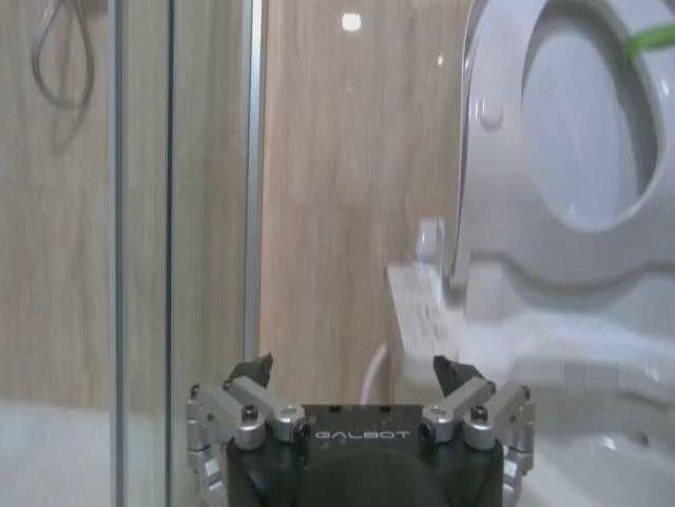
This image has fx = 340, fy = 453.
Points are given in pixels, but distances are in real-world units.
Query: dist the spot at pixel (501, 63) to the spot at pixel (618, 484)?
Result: about 48.8 centimetres
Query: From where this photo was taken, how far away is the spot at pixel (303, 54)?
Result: about 84.6 centimetres
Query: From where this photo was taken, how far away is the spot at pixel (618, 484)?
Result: about 46.4 centimetres
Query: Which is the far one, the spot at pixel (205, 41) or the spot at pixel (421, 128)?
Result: the spot at pixel (421, 128)
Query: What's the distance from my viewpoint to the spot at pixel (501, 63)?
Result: about 53.7 centimetres
